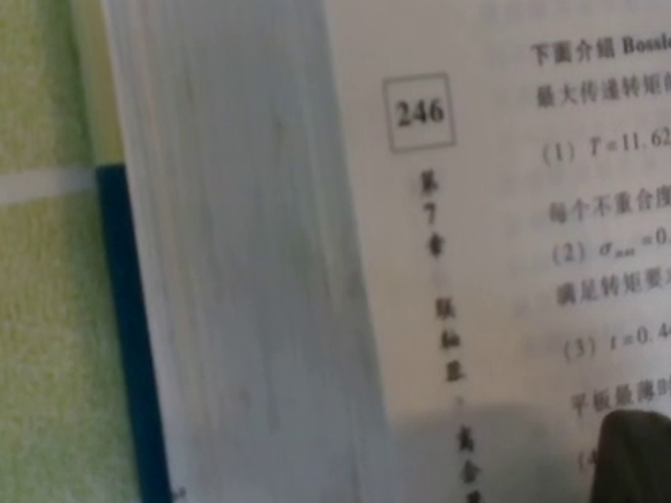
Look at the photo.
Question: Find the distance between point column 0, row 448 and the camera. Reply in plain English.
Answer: Judging by eye, point column 0, row 448 is 116 mm from the camera.

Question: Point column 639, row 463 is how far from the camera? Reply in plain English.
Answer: In this image, the depth of point column 639, row 463 is roughly 100 mm.

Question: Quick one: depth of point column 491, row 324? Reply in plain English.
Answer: From the viewpoint of this photo, point column 491, row 324 is 125 mm away.

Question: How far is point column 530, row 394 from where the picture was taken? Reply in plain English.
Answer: Point column 530, row 394 sits 127 mm from the camera.

